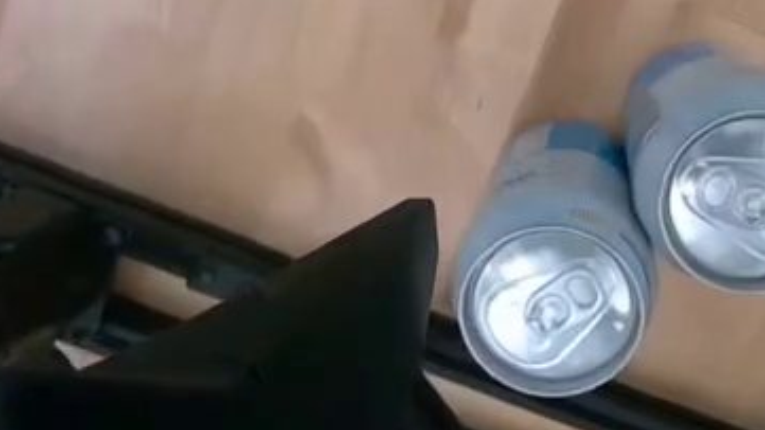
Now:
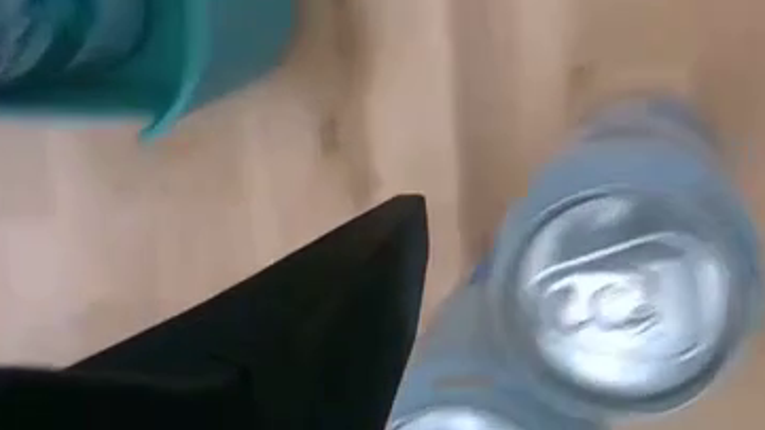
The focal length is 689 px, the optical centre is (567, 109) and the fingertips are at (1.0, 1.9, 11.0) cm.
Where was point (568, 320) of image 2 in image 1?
[708, 200]
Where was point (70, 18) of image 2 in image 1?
out of view
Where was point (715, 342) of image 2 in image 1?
out of view
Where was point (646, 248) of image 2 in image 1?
out of view
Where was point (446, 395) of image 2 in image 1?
[578, 222]
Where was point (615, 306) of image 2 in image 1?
[745, 202]
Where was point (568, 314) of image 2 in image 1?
[710, 195]
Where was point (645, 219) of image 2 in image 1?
out of view
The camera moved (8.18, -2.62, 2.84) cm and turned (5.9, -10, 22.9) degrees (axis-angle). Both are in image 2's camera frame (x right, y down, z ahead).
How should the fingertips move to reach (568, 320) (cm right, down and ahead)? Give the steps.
Same point in image 1: (708, 200)
Lens distortion: small
With the camera's turn undone = (708, 200) rotated by (-5.9, 10, -22.9) degrees = (881, 187)
Shift in x = 881 − 568 = 313 px
Pixels from centre = 881 − 567 = 314 px
Depth = (focal length × move right − pixels from centre × move ahead) / shift = (689 × 8.18 − 314 × 2.84) / 313 = (5636.02 − 891.76) / 313 = 4744.26 / 313 = 15.2 cm
Right of the camera = (x − centre x) × depth / focal length = (568 − 567) × 15.2 / 689 = 0.0 cm
Down from the camera = (y − centre y) × depth / focal length = (320 − 109) × 15.2 / 689 = 4.7 cm
From the fingertips = (right, down, depth) − fingertips = (0.0, 4.7, 15.2) − (1.0, 1.9, 11.0) = (-1.0, 2.8, 4.2) cm
Between the fingers? no
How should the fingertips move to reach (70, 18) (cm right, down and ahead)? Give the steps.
Same point in image 1: out of view, so can't triangulate
Depth ≈ 24.0 cm
Right of the camera ≈ -17.5 cm
Down from the camera ≈ -3.2 cm
From the fingertips = (right, down, depth) − fingertips = (-17.5, -3.2, 24.0) − (1.0, 1.9, 11.0) = (-18.5, -5.1, 13.0) cm
Between the fingers? no
